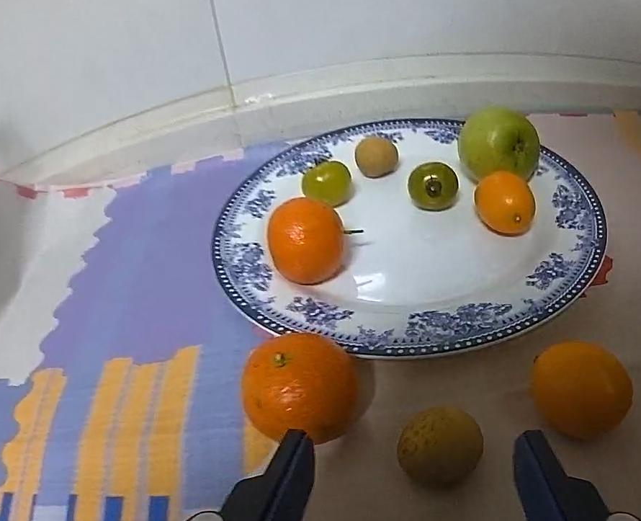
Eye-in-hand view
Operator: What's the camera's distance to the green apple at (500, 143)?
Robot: Around 9 inches
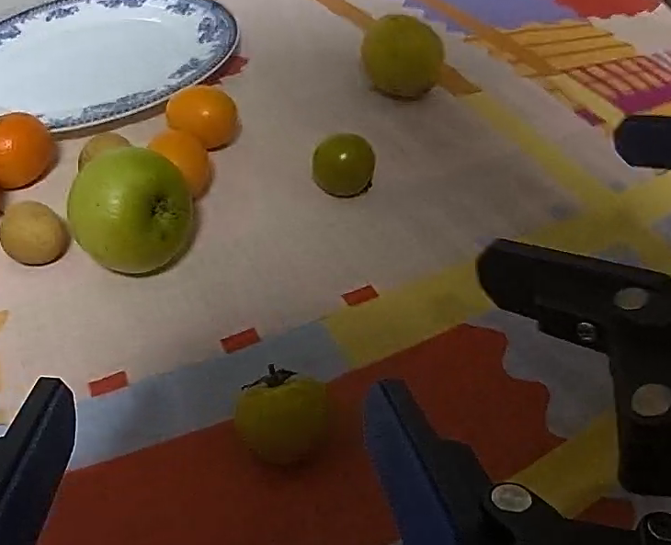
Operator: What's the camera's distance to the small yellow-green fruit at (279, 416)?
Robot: Around 6 inches
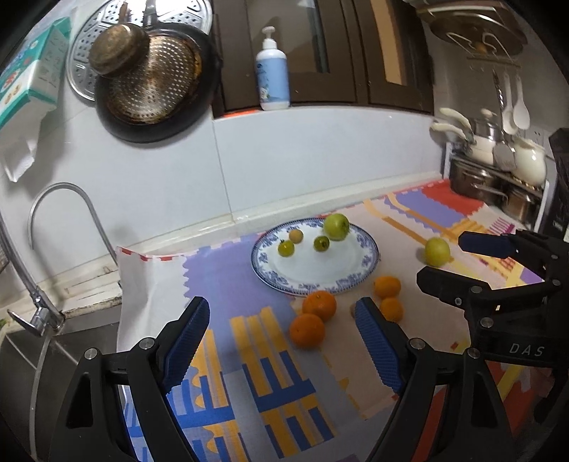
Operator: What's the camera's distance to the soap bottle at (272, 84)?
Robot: Around 13 inches
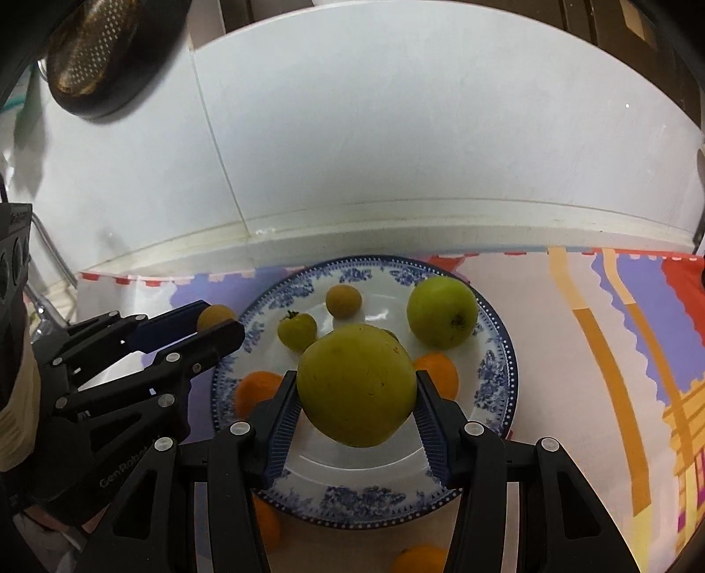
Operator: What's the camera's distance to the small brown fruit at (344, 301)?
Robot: Around 8 inches
